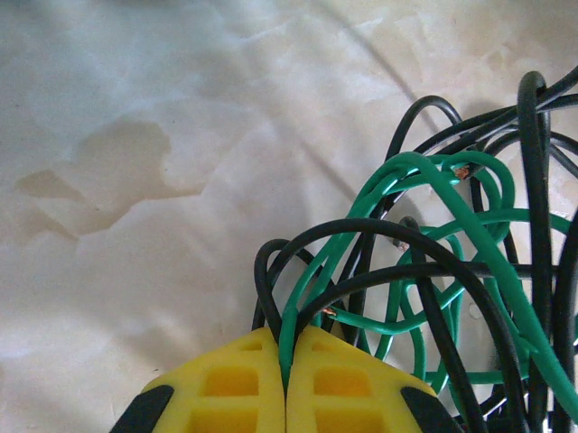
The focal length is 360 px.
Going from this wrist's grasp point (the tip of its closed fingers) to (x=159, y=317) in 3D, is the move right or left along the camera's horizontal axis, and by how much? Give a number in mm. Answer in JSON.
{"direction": "left", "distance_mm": 34}

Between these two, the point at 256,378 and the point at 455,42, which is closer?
the point at 256,378

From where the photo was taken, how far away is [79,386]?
8.8 cm

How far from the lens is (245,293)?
10.3 centimetres

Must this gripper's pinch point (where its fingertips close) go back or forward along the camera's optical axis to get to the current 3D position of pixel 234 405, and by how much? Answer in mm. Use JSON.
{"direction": "back", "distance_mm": 34}

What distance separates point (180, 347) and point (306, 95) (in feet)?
0.29

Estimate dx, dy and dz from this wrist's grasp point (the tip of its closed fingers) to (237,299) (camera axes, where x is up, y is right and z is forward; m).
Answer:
(0.011, -0.014, 0.009)

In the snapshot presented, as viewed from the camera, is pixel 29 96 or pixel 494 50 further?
pixel 494 50

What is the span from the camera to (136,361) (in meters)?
0.09

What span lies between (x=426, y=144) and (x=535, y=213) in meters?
0.06

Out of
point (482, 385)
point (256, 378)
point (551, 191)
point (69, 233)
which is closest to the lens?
point (256, 378)

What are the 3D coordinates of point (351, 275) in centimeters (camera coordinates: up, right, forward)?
(-1.7, 2.0, 10.5)

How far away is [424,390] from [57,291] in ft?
0.29

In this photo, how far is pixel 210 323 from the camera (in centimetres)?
9.9

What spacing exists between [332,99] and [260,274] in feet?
0.22

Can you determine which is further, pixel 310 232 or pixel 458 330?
pixel 458 330

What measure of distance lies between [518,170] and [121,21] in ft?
0.50

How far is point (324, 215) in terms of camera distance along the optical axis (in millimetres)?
114

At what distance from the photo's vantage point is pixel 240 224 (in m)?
0.11

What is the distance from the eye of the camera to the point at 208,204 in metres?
0.10

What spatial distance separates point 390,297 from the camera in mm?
100

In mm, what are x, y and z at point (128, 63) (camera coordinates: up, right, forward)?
(46, -45, 103)

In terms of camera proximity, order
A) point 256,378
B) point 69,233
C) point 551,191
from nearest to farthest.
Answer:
1. point 256,378
2. point 69,233
3. point 551,191

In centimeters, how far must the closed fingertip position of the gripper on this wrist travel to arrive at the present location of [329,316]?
1.5

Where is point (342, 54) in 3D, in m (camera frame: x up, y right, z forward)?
(0.058, 0.021, 0.124)

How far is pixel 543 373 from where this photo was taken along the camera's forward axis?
6.4cm

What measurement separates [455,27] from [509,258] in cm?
9.4
